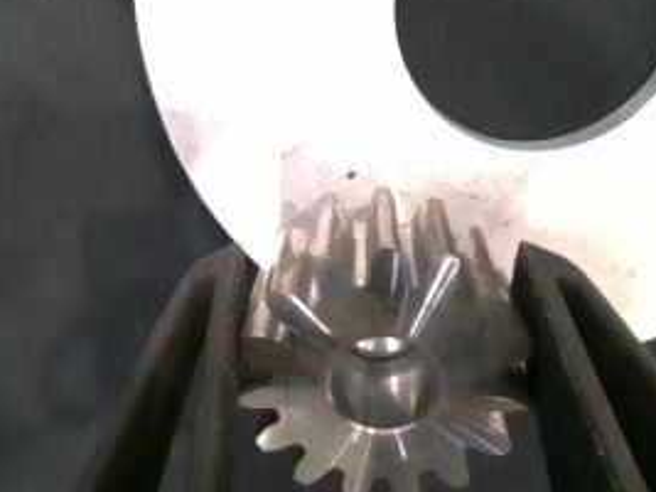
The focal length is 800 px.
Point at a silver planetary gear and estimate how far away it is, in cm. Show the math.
Location: (386, 340)
Opposite edges: (381, 479), (392, 194)
Size in pixels = √((392 - 381)² + (479 - 194)²) = 285 px
Actual size ≈ 4.2 cm
Depth = focal length × actual size / size in pixels = 800 × 4.2 / 285 = 11.8 cm
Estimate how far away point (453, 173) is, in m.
0.147
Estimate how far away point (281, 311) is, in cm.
10.8
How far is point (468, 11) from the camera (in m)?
0.138
